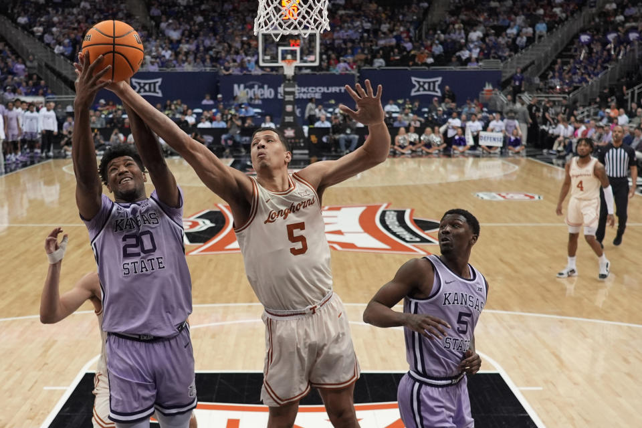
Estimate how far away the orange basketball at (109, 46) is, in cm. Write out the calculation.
Endpoints: (81, 50), (143, 50)
Actual size ~ 30.3 cm
Size in the image = 143 - 81 = 62 px
Focal length ~ 690 px
Depth = focal length * actual size / size in the image = 690 * 30.3 / 62 = 337.2 cm
